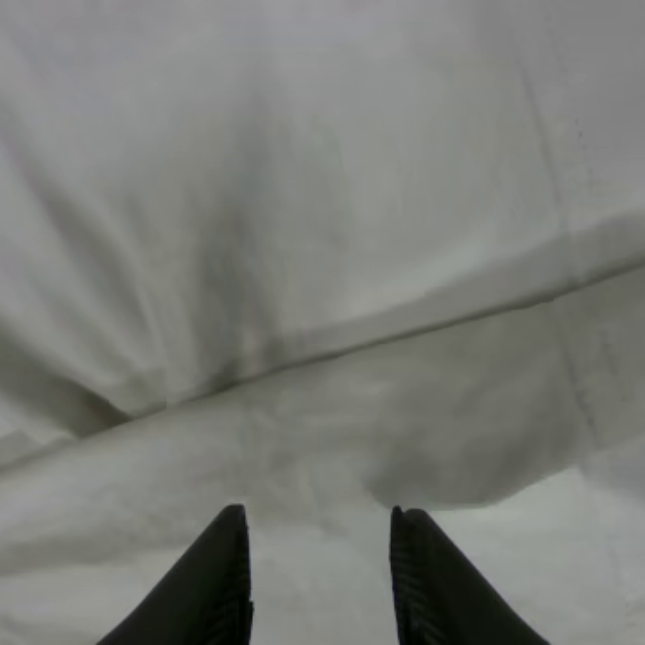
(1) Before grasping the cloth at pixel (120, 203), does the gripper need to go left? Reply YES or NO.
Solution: YES
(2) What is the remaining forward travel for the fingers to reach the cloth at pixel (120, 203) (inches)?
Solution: 2.7
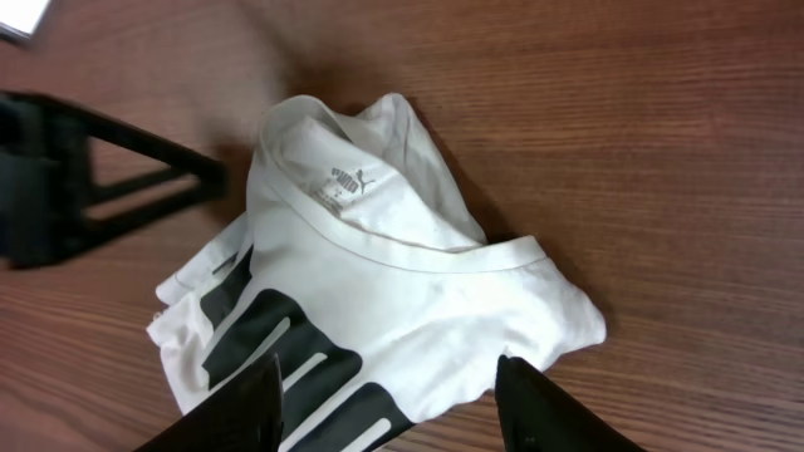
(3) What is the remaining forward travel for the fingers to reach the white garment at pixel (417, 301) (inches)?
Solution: 4.3
